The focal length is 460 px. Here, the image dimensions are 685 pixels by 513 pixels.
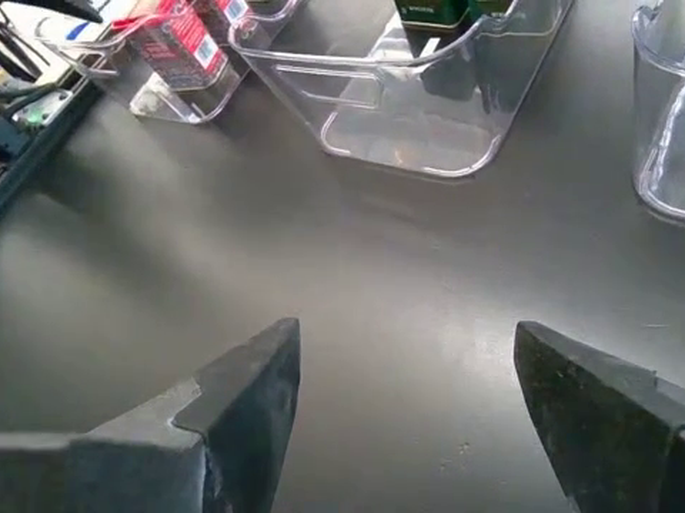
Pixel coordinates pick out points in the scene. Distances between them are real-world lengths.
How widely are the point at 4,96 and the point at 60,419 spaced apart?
0.484m

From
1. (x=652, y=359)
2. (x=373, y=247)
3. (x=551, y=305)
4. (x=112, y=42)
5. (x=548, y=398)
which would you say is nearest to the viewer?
(x=548, y=398)

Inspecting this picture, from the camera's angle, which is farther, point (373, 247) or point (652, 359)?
point (373, 247)

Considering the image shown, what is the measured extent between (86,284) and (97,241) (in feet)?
0.154

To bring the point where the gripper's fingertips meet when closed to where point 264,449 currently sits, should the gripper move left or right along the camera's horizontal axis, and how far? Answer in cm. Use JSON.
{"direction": "left", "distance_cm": 3.0}

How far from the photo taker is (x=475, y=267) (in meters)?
0.273

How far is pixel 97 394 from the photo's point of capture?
34.6 centimetres

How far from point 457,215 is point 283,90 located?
0.142 metres

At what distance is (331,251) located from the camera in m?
0.323

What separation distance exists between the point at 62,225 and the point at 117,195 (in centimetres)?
7.0

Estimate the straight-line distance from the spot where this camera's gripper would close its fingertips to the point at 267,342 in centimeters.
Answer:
3.5

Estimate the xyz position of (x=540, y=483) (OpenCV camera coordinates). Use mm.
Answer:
(91, 105, 207)

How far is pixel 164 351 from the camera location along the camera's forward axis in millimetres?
340

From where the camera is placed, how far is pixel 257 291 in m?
0.333

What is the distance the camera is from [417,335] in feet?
0.876

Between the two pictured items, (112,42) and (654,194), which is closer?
(654,194)

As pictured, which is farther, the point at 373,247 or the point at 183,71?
the point at 183,71

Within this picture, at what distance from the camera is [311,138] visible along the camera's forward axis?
39.2 cm

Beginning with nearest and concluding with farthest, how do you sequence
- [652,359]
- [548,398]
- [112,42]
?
[548,398] < [652,359] < [112,42]

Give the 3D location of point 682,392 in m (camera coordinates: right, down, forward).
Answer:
(0.051, 0.020, 0.066)

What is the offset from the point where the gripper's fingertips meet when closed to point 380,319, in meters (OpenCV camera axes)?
(0.007, 0.020, 0.174)

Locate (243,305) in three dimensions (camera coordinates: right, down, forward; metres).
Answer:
(-0.070, 0.035, 0.331)

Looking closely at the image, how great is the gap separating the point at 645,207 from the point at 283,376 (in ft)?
0.806

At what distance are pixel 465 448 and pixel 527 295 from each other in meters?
0.088

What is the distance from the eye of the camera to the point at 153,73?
50.1 cm

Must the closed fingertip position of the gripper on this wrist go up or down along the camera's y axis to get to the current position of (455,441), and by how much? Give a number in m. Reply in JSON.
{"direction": "down", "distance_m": 0.075}

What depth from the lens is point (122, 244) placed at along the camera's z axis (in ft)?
1.392
